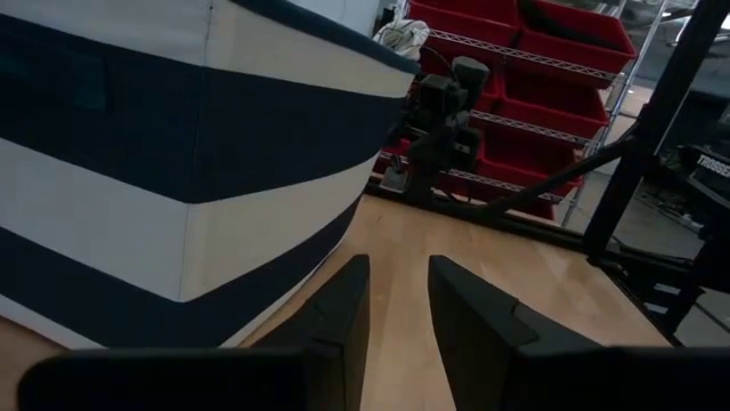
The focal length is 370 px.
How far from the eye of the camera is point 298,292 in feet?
1.32

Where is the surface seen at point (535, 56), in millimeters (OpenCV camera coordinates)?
(895, -815, 1957)

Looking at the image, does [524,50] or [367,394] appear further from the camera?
[524,50]

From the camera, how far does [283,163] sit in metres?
0.24

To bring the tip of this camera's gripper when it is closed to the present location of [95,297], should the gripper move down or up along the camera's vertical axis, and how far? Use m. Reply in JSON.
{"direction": "down", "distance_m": 0.041}

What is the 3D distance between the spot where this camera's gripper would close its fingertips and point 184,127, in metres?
0.13

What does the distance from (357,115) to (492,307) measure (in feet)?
0.81

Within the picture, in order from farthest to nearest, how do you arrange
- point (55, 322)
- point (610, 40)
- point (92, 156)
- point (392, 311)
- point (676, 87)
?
point (610, 40) → point (676, 87) → point (392, 311) → point (55, 322) → point (92, 156)

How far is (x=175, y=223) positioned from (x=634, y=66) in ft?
7.91

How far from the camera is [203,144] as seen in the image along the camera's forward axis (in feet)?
0.58

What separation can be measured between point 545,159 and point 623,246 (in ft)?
5.08

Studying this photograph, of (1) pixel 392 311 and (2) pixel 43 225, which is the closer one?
(2) pixel 43 225

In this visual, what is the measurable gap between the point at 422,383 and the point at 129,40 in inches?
12.58

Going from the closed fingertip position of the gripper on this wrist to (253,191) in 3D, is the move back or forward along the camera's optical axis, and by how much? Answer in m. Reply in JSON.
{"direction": "forward", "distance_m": 0.114}

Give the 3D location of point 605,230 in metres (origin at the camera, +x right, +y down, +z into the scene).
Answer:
(0.467, 0.041, 0.722)

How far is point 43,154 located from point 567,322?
548 mm

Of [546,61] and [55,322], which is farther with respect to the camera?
[546,61]

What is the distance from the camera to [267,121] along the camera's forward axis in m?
0.20

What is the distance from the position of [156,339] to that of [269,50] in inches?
7.94

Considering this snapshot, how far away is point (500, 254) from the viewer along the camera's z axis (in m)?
0.64

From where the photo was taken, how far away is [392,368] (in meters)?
0.33

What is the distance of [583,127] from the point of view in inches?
77.60

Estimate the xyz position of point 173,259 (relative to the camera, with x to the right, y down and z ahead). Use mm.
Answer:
(-113, 29, 214)

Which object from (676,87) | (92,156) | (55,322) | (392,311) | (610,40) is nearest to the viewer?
(92,156)

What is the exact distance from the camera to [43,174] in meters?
0.21

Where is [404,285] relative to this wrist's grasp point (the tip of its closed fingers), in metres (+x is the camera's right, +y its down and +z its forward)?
(0.036, 0.078, 0.361)

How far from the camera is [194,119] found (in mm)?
171
